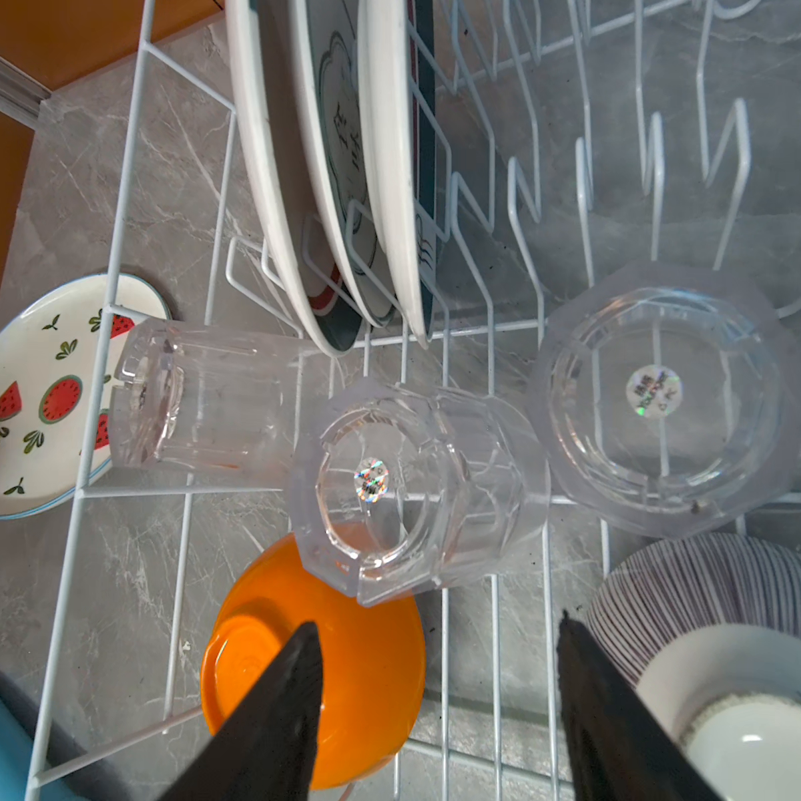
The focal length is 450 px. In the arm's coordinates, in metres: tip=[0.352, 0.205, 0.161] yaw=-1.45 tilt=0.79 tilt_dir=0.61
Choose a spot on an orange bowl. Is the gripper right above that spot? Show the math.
Orange bowl: at (372, 641)
Going straight down, the gripper lands at: (561, 554)
Offset right in the image ≈ -0.071 m
Offset up in the image ≈ -0.031 m
Image right, in the arm's axes = (cos(yaw), sin(yaw)) = (cos(-1.45), sin(-1.45)) = (0.121, -0.993)
Image up, in the arm's axes = (-sin(yaw), cos(yaw)) = (0.993, 0.121)
Move = offset right × image right + offset up × image up = -0.071 × (0.121, -0.993) + (-0.031) × (0.993, 0.121) = (-0.039, 0.067) m
Target = tip + move = (0.352, 0.205) + (-0.039, 0.067) = (0.313, 0.272) m
Length of the move = √((-0.039)² + 0.067²) = 0.078 m
Lined up (within 0.02 m)? 0.078 ≥ 0.02, so no
